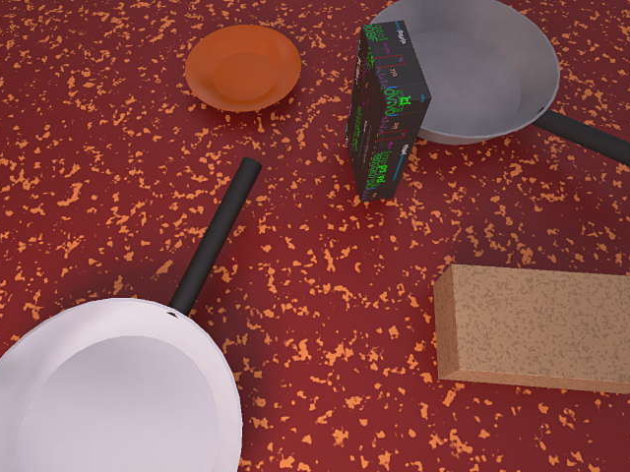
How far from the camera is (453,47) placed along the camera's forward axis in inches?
24.14

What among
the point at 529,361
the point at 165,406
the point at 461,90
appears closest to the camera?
the point at 529,361

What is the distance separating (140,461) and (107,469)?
2.9cm

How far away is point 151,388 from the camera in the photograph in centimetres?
41.8

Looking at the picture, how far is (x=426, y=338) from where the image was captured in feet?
1.48

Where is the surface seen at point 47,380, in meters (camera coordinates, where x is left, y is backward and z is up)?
(0.259, -0.418, -0.140)

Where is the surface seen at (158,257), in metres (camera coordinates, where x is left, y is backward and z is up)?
(0.171, -0.478, -0.023)

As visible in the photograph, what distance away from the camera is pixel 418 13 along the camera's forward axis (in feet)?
1.99

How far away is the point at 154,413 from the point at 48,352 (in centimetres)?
11.7

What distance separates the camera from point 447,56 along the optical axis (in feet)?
1.99

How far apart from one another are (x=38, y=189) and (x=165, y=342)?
25.1 cm

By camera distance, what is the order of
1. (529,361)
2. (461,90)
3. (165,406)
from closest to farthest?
(529,361), (165,406), (461,90)

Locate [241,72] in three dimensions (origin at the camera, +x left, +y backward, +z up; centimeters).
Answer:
(9.8, -58.6, 21.8)

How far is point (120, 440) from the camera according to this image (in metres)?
0.40

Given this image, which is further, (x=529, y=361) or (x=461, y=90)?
(x=461, y=90)

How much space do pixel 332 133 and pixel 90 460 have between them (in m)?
0.43

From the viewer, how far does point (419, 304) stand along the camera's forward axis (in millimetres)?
466

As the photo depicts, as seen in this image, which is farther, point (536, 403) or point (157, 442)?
point (536, 403)

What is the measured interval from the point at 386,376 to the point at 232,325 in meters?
0.16

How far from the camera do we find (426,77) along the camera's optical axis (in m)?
0.59

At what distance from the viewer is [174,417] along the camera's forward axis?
0.41 meters

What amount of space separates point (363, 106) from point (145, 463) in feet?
1.28

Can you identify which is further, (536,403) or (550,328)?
(536,403)
